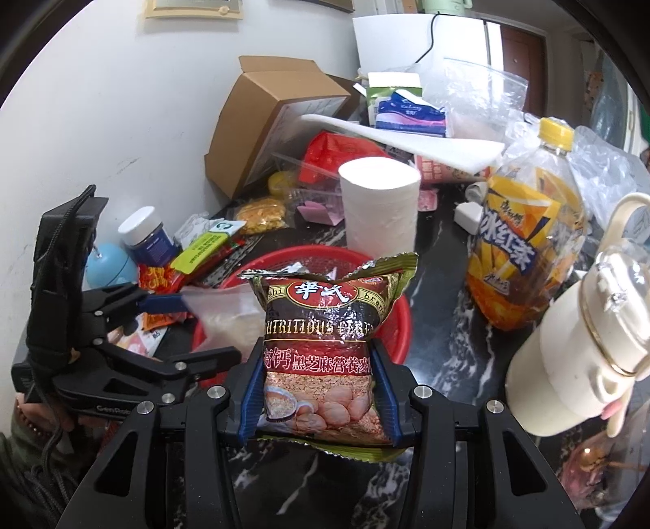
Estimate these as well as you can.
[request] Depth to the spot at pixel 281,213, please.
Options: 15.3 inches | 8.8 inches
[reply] 15.3 inches
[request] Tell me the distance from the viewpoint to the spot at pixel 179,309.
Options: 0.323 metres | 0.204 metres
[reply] 0.204 metres
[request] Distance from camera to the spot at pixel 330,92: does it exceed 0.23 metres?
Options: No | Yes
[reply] Yes
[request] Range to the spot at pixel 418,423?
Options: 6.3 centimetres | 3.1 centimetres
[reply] 6.3 centimetres
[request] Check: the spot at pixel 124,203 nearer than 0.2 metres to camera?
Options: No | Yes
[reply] No
